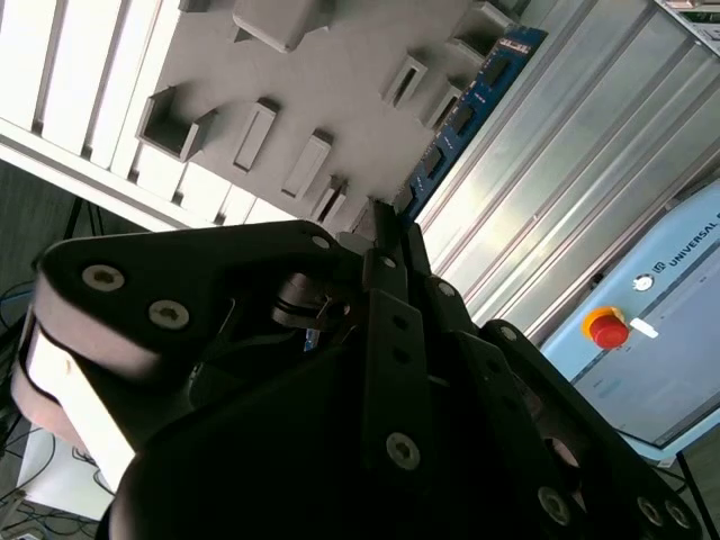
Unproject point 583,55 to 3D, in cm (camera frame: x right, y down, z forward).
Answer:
(16.3, -15.3, 32.0)

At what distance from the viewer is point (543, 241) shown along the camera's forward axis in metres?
0.398

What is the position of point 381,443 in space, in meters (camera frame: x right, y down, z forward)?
(0.003, 0.026, 0.066)

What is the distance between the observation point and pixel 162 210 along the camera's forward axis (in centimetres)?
39.3

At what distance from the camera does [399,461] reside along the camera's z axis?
0.212ft

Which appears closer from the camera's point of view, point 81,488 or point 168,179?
point 168,179

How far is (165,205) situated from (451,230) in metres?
0.252

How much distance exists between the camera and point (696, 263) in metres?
0.369

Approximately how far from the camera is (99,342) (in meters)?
0.068

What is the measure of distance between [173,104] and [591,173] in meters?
0.338

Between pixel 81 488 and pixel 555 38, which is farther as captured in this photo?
pixel 81 488

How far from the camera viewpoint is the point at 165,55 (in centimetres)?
32.5

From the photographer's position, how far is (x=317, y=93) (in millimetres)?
332

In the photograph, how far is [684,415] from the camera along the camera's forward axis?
0.474m

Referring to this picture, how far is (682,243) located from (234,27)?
372mm

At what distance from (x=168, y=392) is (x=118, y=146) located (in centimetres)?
35.6

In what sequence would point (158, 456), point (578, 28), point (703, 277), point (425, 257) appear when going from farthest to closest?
point (703, 277) > point (578, 28) > point (425, 257) > point (158, 456)

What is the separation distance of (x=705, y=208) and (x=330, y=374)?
1.254 ft

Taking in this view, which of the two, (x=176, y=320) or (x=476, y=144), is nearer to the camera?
(x=176, y=320)

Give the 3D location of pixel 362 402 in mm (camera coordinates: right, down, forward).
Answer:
(1, 22, 72)

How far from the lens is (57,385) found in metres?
0.076

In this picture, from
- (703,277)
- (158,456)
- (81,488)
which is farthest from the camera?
(81,488)

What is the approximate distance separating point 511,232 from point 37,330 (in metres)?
0.374
